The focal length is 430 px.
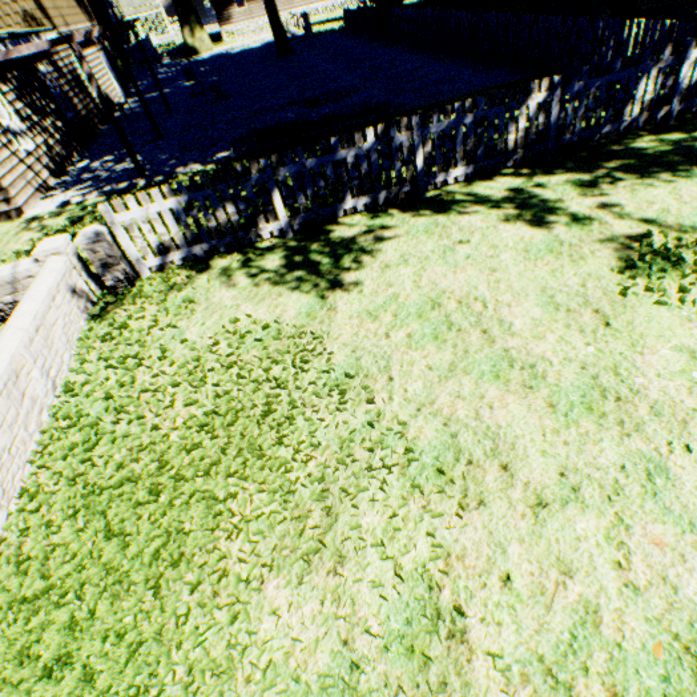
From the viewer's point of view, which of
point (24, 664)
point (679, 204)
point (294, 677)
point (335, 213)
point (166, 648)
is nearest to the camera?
point (294, 677)

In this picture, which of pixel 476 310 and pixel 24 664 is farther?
pixel 476 310

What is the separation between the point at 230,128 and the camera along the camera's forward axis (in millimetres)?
15082

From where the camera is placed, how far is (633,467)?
3183mm

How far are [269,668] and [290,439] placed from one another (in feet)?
6.09

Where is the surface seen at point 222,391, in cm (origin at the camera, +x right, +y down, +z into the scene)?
(-141, 50, 491)

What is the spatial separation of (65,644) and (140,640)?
59cm

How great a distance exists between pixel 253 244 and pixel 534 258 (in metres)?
4.72

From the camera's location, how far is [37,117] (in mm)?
14579

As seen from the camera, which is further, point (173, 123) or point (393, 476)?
point (173, 123)

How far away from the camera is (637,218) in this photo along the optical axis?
5796 millimetres

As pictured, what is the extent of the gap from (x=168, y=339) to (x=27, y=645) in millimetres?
3644

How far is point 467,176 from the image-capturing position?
25.6 ft

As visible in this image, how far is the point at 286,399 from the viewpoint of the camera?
4.53 meters

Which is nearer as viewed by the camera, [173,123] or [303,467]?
[303,467]

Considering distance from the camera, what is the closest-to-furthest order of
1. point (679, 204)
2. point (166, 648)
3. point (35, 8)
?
point (166, 648) → point (679, 204) → point (35, 8)

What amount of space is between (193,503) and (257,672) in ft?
4.99

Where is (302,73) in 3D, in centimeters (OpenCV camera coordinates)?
(-207, -1277, 2075)

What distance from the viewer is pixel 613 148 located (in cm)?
768

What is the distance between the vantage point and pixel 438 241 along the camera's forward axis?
6481 millimetres

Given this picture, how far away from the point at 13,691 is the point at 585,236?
738 centimetres

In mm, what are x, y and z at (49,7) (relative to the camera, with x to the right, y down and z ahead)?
(-12208, -13977, 19073)

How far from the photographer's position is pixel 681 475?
3052 mm
